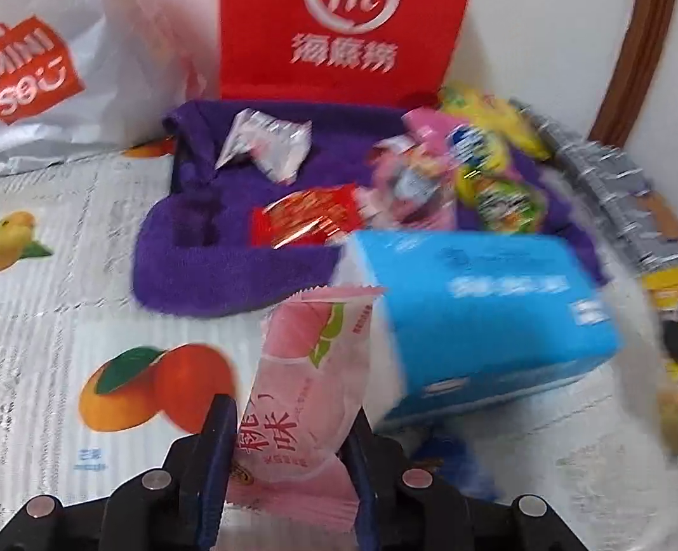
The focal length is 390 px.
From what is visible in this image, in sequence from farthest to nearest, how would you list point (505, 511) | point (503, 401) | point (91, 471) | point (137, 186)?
1. point (137, 186)
2. point (503, 401)
3. point (91, 471)
4. point (505, 511)

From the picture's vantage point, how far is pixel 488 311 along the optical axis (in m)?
0.166

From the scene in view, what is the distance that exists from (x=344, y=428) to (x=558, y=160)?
1.580 feet

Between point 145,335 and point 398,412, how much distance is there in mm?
135

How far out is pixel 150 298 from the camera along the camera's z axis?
19.4cm

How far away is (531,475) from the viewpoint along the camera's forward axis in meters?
0.174

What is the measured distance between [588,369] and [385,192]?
17.3cm

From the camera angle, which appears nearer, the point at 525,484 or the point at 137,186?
the point at 525,484

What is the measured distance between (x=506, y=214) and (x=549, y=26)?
43.4cm

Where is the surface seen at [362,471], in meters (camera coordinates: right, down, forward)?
(0.006, 0.043, 0.079)

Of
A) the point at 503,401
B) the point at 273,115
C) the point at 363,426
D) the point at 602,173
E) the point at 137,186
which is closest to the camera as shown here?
the point at 363,426

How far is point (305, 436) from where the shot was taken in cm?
8.9

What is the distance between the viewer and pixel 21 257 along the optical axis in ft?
0.662

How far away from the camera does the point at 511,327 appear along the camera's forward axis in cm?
16.4

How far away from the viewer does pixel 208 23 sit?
0.356 m

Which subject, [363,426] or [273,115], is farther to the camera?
[273,115]

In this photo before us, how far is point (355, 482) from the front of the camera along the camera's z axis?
8.1 centimetres

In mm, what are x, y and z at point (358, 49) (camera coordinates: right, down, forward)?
(24, -209, 319)

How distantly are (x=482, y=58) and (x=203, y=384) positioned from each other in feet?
1.796

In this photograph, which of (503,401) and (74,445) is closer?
(74,445)

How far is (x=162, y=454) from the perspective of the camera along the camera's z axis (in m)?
0.148

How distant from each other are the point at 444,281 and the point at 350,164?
7.71 inches

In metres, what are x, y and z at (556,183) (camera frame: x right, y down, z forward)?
(0.279, -0.120, 0.432)
